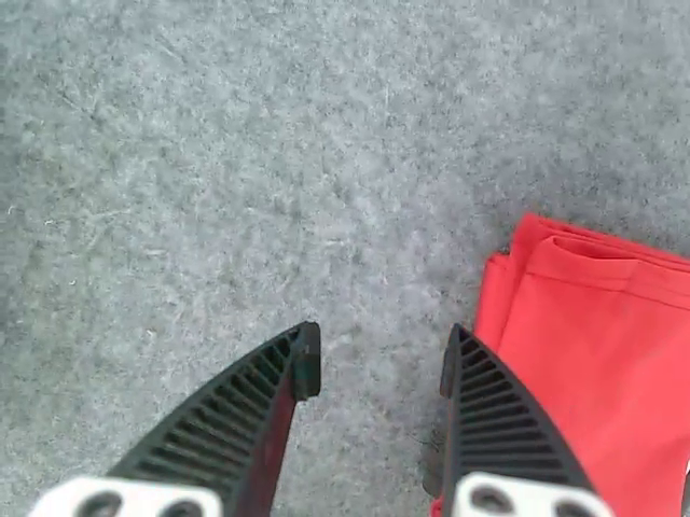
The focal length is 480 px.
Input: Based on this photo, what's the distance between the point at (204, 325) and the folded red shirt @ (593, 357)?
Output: 20.5cm or so.
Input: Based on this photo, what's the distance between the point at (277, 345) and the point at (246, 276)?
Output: 14.8cm or so.
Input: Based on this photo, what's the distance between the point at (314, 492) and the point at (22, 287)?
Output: 19.5cm or so.
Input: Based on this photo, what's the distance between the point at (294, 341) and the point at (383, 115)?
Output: 17.3cm or so.
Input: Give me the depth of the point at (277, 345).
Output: About 12.2cm.
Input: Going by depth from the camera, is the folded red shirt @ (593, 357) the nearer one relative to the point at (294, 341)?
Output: No.
